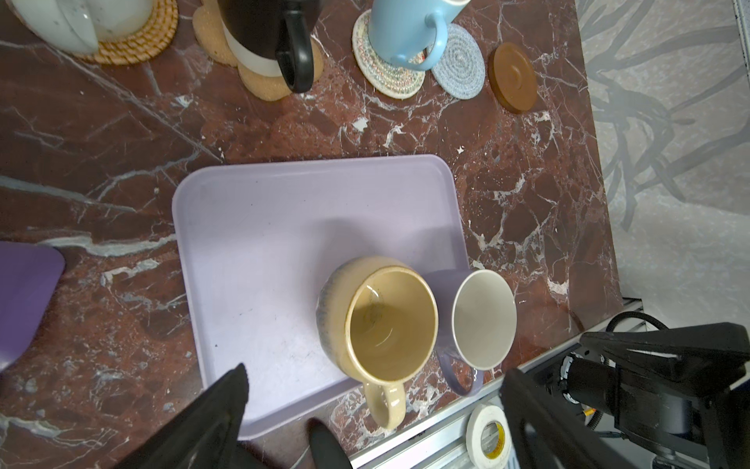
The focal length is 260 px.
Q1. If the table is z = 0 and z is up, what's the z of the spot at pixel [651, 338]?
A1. 19.3 centimetres

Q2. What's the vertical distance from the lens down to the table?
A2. 27.6 centimetres

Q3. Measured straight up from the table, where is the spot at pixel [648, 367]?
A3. 18.4 centimetres

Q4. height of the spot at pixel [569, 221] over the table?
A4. 0.0 centimetres

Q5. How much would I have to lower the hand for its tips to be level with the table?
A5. 18.7 centimetres

